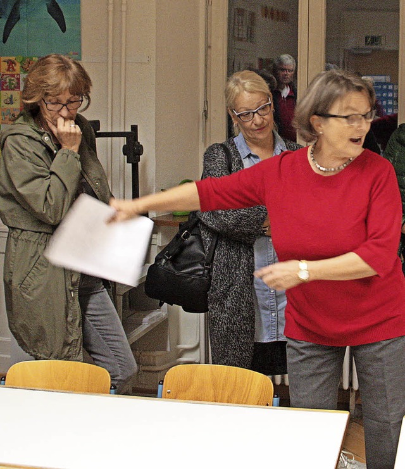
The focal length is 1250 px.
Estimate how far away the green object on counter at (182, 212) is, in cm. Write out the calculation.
Endpoints: (183, 179), (181, 216)
True size ≈ 19.4 cm
Size in the image = √((183 - 181)² + (216 - 179)²) = 37 px
Distance from the camera = focal length · true size / size in the image = 1250 · 19.4 / 37 = 655.4 cm
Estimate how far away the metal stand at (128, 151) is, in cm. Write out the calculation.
Endpoints: (92, 119), (138, 197)
True size ≈ 43.4 cm
Size in the image = √((138 - 92)² + (197 - 119)²) = 91 px
Distance from the camera = focal length · true size / size in the image = 1250 · 43.4 / 91 = 596.2 cm
